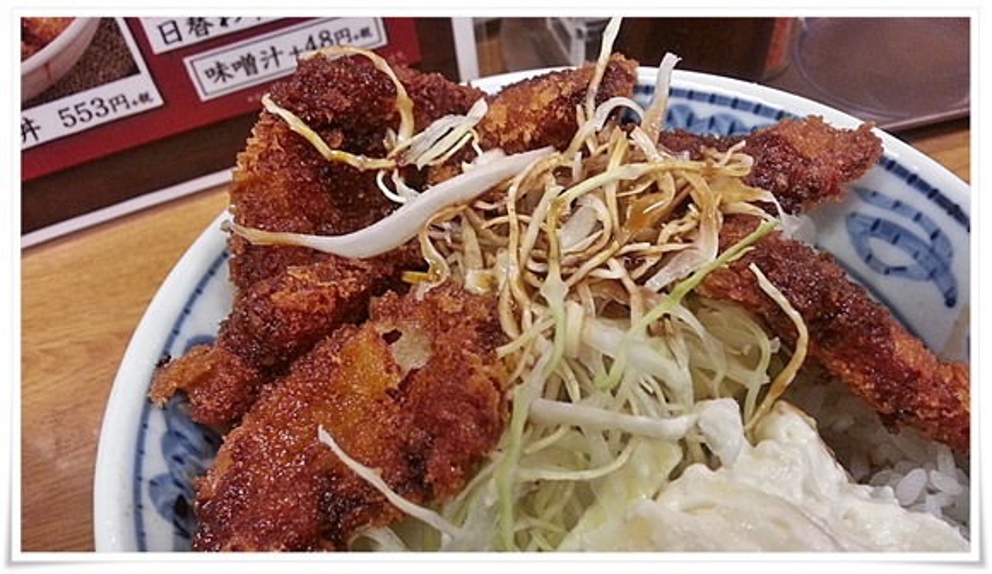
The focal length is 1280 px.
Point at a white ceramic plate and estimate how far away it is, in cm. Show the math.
Position in the image: (197, 294)
Endpoints: (108, 424), (963, 185)
Size in pixels = sqrt((963 - 108)^2 + (424 - 185)^2) = 888 px
Real size ≈ 16.5 cm
Depth = focal length * real size / size in pixels = 1280 * 16.5 / 888 = 23.8 cm
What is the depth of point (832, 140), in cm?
24.4
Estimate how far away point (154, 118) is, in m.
0.326
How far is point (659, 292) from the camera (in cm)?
22.4
